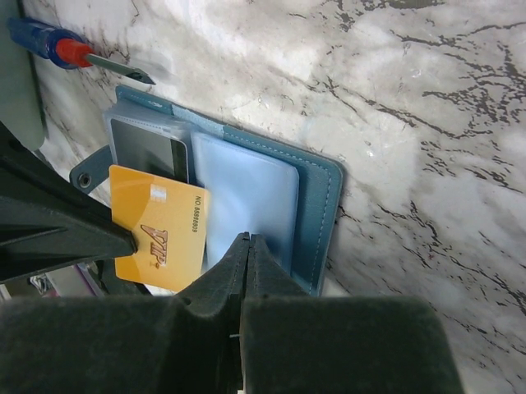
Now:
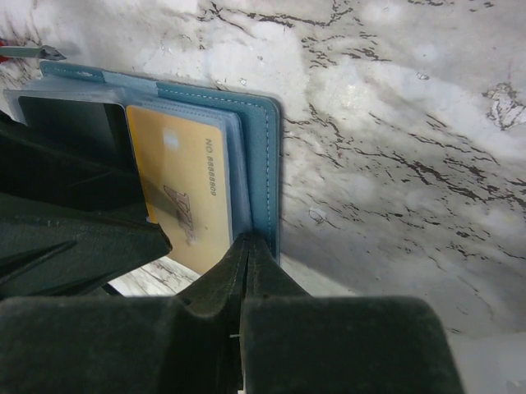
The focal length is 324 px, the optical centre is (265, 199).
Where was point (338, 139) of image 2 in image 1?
[434, 242]
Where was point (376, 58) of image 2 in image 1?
[505, 185]
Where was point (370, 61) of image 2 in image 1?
[496, 186]
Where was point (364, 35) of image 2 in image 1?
[498, 160]
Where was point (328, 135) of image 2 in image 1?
[423, 235]
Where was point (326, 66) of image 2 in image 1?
[442, 174]
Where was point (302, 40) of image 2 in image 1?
[422, 142]
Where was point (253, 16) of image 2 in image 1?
[372, 103]
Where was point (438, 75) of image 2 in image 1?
out of view
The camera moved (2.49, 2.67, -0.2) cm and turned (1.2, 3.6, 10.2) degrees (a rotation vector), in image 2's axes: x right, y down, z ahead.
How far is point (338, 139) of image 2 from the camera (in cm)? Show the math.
Match in image 1: (434, 242)
Lens distortion: small
With the camera's turn undone = (434, 242) rotated by (-1.2, -3.6, -10.2) degrees = (415, 219)
Parallax in y = 219 - 139 = 80 px
Pixels from centre = 219 - 199 = 20 px
Depth = (focal length * move down - pixels from centre * move ahead) / parallax = (324 * 2.67 - 20 * (-0.2)) / 80 = (865.08 - (-4)) / 80 = 869.08 / 80 = 10.9 cm
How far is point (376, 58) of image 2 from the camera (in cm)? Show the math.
Match in image 1: (505, 185)
Lens distortion: small
With the camera's turn undone = (505, 185) rotated by (-1.2, -3.6, -10.2) degrees = (469, 154)
Parallax in y = 154 - 58 = 96 px
Pixels from centre = 154 - 199 = -45 px
Depth = (focal length * move down - pixels from centre * move ahead) / parallax = (324 * 2.67 - (-45) * (-0.2)) / 96 = (865.08 - 9) / 96 = 856.08 / 96 = 8.9 cm
